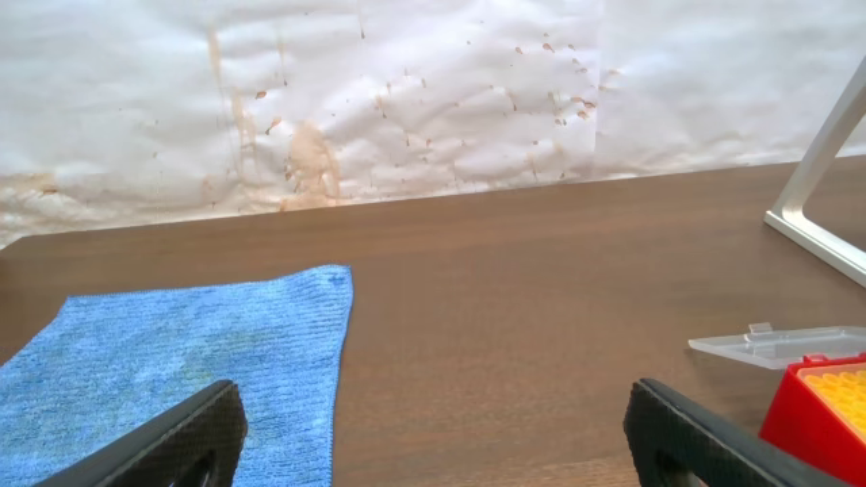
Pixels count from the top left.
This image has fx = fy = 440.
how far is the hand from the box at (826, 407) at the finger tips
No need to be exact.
It measures 24 centimetres.
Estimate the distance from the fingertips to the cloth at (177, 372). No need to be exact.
34 centimetres, roughly.
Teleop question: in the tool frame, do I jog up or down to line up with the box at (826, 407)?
Go down.
